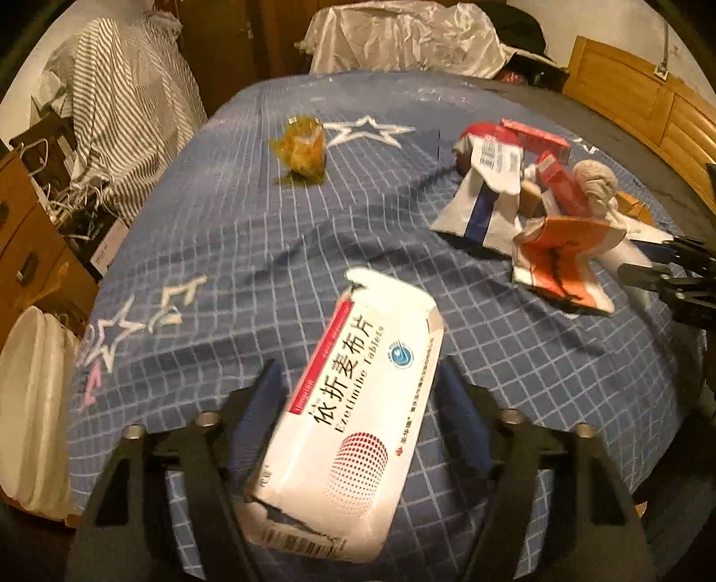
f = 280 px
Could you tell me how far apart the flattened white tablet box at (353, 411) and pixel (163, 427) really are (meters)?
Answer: Straight line: 0.103 meters.
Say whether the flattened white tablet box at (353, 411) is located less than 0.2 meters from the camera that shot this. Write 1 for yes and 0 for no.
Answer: 1
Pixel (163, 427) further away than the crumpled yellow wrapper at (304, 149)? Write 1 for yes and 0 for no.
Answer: 0
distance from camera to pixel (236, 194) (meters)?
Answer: I'd say 0.250 meters.
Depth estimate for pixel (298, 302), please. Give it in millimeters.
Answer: The depth is 153 millimeters.
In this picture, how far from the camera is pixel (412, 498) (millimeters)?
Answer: I'd estimate 92 millimeters.
